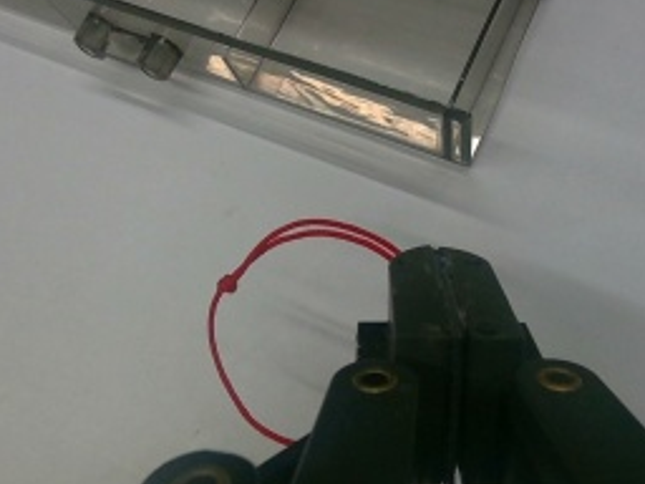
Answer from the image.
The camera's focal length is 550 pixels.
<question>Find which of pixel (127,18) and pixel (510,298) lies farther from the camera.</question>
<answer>Pixel (127,18)</answer>
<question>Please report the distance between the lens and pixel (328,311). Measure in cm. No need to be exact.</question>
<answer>About 16 cm</answer>
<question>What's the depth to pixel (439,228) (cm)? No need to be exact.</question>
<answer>About 16 cm</answer>
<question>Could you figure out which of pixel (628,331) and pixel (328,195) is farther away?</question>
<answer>Pixel (328,195)</answer>
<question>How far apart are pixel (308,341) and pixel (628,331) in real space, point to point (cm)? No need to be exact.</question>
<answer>About 9 cm</answer>
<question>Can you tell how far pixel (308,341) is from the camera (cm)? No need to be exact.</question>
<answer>About 16 cm</answer>
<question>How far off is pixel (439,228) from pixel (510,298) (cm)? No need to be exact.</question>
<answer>About 3 cm</answer>
